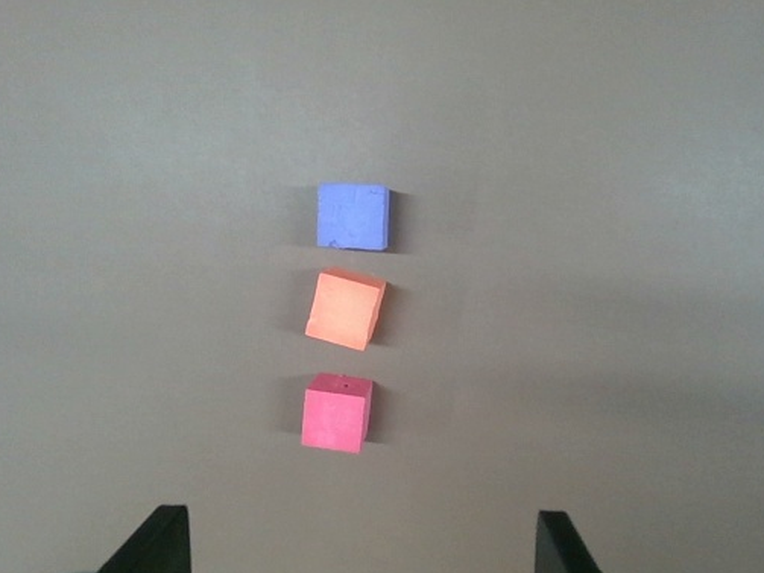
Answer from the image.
The purple-blue cube at (353, 215) sits 0.55 metres from the camera.
Measured at the fingertips, my distance to the orange block is 0.41 metres.
In the pointing direction, the distance still to close between the jaws and the pinkish-red cube at (337, 414) is 0.41 metres.
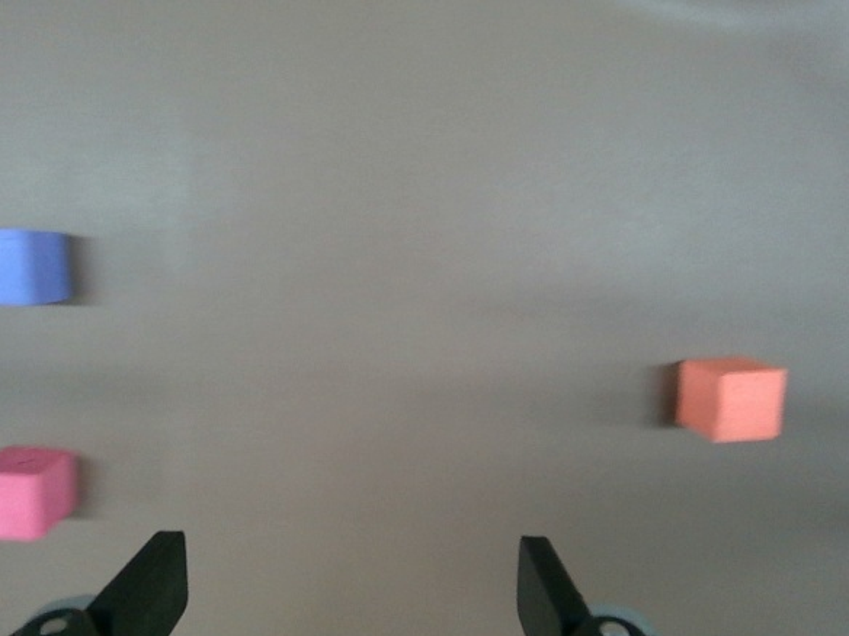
The purple-blue cube sits 0.43 metres from the camera.
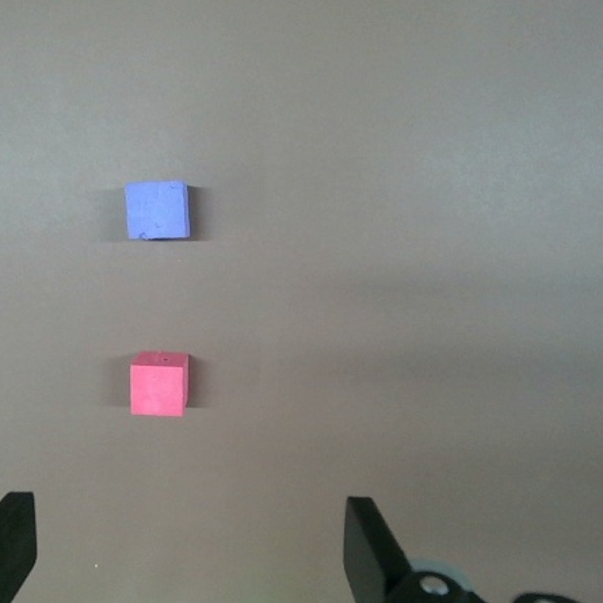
The pinkish-red cube at (157, 385) sits 0.60 metres from the camera.
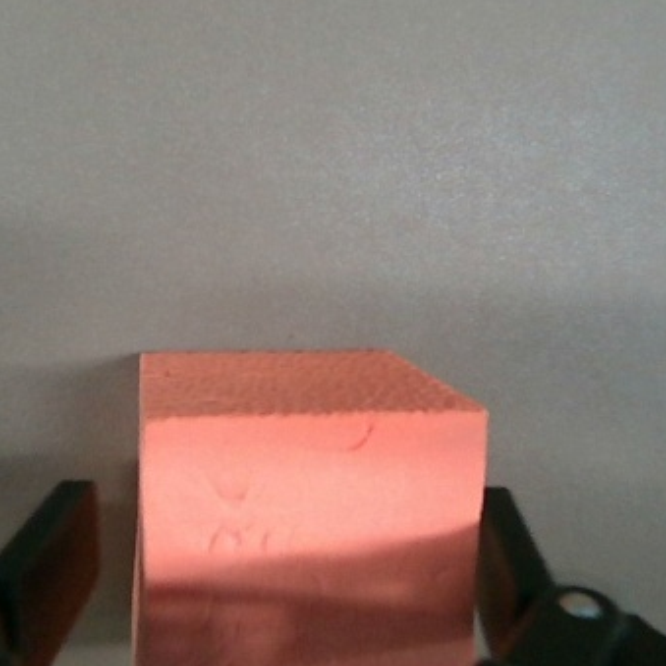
The orange block at (307, 529) sits 0.12 metres from the camera.
